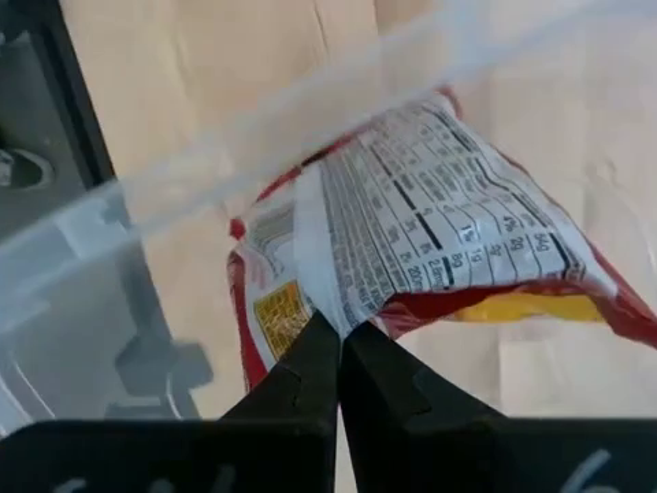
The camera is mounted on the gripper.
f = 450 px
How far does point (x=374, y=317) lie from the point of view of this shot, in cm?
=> That's 10 cm.
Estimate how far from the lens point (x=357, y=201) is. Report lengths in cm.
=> Maybe 12 cm.
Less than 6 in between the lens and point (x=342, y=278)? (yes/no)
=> Yes
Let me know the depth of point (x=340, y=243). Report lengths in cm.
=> Somewhere near 11 cm.
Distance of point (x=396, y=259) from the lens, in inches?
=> Somewhere near 4 in.
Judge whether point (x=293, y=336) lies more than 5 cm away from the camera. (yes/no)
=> Yes
